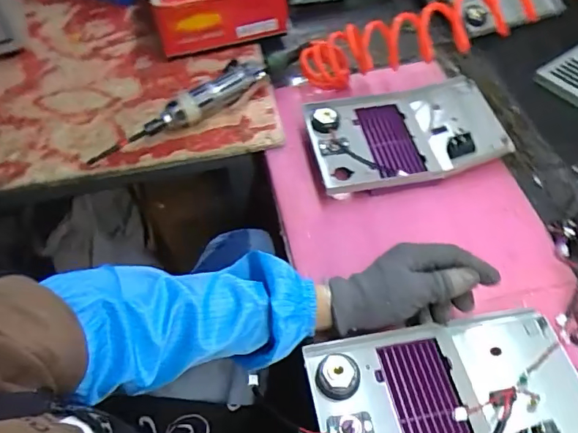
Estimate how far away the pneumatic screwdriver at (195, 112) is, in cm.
68.6
